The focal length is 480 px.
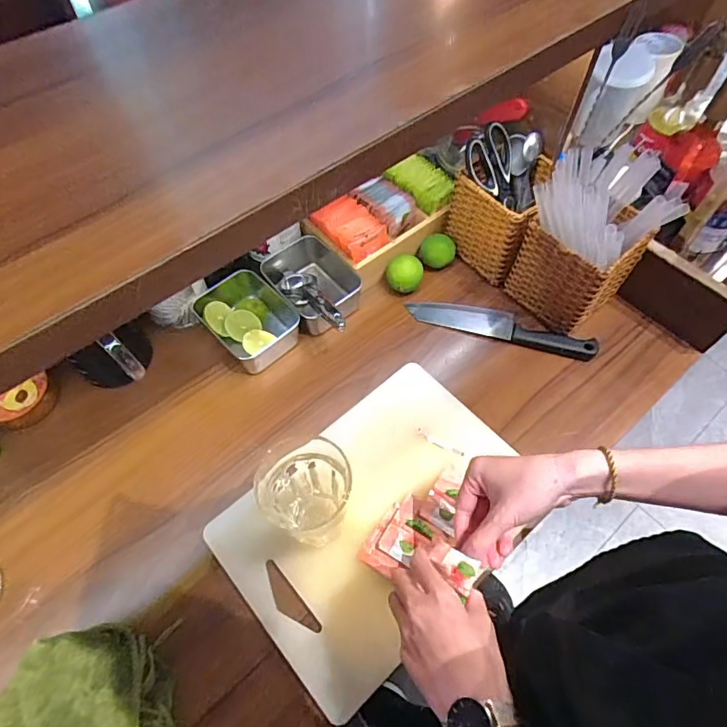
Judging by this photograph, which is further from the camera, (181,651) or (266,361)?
(266,361)

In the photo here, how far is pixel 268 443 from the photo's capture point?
2.040 ft

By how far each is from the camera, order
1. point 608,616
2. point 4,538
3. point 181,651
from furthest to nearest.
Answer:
1. point 4,538
2. point 181,651
3. point 608,616

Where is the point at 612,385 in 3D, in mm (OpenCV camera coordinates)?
(339, 30, 657)

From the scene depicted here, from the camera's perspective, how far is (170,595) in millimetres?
525

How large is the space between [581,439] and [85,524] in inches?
24.19

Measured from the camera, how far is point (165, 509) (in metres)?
0.577

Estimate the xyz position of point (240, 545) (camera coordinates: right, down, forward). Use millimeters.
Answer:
(-139, 206, 548)

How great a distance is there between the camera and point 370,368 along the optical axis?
2.247 feet

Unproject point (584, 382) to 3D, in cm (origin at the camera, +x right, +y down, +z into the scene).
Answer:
(30.1, 2.6, 65.8)

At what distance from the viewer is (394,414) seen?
629 millimetres

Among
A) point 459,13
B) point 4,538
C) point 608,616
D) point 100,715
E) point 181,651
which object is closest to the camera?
point 608,616

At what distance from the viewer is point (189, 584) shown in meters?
0.532

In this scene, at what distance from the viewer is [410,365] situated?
0.661 m

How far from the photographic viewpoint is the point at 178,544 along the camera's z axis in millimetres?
561

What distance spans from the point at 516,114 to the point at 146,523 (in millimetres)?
710

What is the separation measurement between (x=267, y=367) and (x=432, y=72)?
16.06 inches

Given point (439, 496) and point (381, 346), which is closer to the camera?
point (439, 496)

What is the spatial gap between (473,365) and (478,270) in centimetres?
15.7

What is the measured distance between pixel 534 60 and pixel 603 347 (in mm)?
379

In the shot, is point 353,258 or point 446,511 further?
point 353,258

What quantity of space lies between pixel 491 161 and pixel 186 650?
696 millimetres

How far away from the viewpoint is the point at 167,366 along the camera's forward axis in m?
0.693
